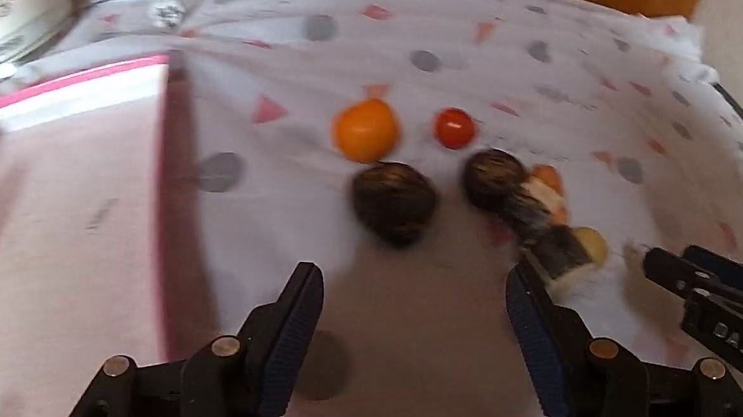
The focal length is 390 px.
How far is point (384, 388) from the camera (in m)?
0.143
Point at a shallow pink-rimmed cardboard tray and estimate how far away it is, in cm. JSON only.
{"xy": [82, 201], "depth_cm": 16.3}
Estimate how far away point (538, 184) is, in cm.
21.7
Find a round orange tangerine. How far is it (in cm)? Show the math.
Pixel: (365, 132)
Edges: (337, 147), (395, 118)
Apparent size = sqrt((395 - 337)^2 + (147 - 118)^2) = 65 px
Real size ≈ 3.8 cm
Depth = focal length * real size / apparent size = 390 * 3.8 / 65 = 22.8 cm
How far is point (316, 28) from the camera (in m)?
0.327
